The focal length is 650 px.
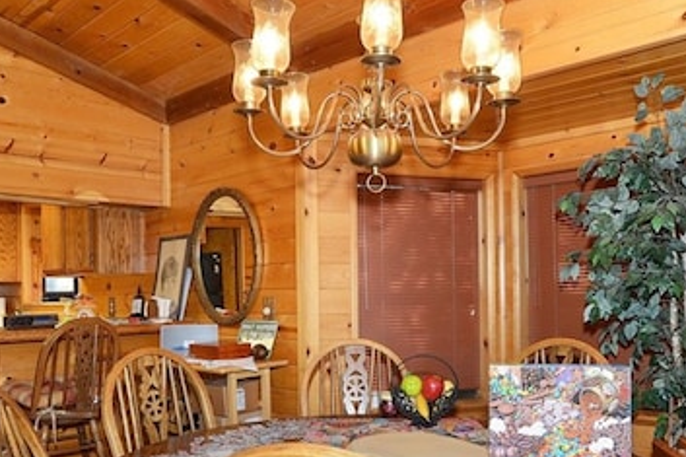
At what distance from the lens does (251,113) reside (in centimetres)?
206

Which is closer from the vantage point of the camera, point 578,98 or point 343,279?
point 578,98

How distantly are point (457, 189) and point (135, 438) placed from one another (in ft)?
8.42

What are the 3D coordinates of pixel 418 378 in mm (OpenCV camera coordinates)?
(251, 498, 2101)

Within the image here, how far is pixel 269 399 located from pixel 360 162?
1734 millimetres

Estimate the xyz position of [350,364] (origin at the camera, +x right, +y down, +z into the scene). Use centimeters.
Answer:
(3, 60, 278)

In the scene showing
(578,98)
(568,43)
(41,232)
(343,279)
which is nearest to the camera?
(568,43)

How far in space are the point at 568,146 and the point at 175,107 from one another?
2.55 m

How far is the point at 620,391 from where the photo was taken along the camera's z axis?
4.45ft

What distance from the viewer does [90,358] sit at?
9.66 feet

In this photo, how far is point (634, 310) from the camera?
2783 millimetres

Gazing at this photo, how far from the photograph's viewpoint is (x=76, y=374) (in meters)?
2.90

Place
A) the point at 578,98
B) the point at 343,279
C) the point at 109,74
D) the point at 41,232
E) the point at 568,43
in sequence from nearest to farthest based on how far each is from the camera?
the point at 568,43, the point at 578,98, the point at 343,279, the point at 109,74, the point at 41,232

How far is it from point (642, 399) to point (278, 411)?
1950 mm

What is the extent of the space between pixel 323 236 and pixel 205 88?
4.34ft

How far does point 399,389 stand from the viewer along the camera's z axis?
83.3 inches

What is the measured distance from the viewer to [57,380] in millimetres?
3147

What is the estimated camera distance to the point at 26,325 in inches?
154

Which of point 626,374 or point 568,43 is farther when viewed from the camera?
point 568,43

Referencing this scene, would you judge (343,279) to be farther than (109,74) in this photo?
No

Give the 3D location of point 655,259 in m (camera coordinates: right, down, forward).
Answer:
(1.31, 0.14, 2.70)

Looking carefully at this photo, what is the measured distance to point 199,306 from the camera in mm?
4211

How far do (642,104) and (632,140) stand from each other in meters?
0.40
